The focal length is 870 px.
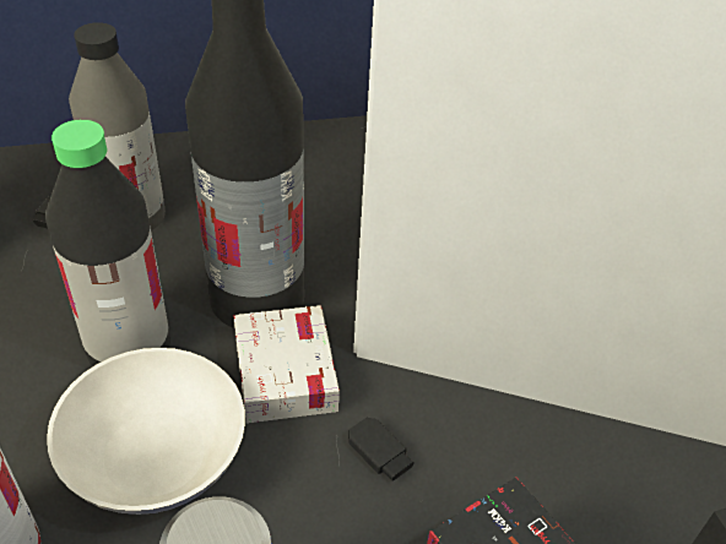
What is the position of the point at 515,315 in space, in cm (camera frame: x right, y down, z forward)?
(10.2, 2.9, 58.3)

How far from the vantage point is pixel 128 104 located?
656 mm

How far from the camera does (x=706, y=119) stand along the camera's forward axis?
449 mm

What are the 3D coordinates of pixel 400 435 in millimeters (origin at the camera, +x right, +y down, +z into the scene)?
(26, 115, 611)

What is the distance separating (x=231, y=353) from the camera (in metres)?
0.656

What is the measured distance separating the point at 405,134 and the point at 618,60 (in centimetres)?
12.4

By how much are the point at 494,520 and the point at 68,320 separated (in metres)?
0.369

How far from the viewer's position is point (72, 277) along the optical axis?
1.854 feet

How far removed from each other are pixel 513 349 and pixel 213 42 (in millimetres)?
285

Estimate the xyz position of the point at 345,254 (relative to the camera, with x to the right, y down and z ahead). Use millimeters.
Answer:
(-15, -15, 736)

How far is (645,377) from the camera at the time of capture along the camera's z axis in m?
0.591

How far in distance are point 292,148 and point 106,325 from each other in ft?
0.581

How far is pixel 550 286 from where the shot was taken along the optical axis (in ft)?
1.825

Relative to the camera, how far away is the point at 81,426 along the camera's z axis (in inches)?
22.90

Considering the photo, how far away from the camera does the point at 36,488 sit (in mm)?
568

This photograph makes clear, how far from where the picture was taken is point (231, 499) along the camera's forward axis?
1.391 ft
